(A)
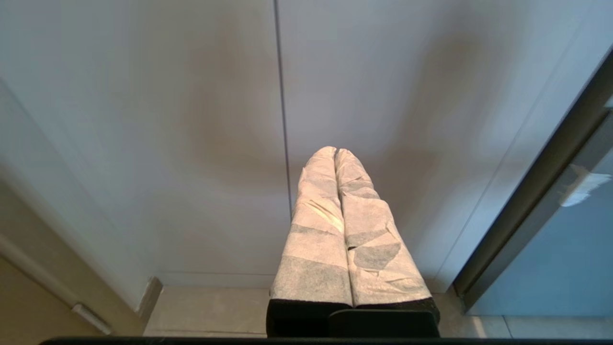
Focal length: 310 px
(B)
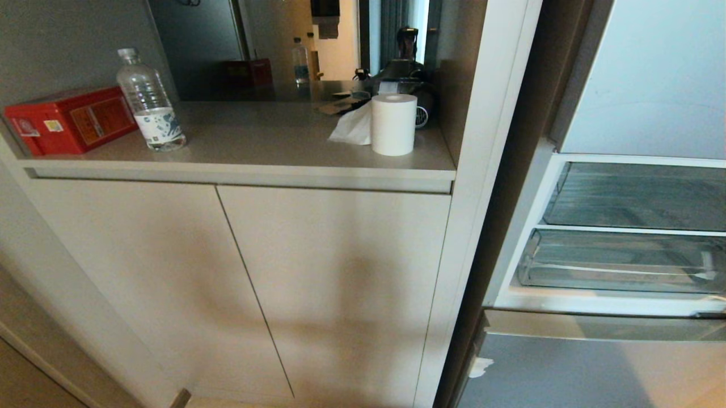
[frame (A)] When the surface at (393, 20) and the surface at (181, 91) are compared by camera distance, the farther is the surface at (181, 91).
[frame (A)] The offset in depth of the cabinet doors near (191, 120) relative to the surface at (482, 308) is -17 in.
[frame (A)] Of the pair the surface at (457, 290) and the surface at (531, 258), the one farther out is the surface at (457, 290).
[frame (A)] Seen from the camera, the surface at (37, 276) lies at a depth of 24 in.
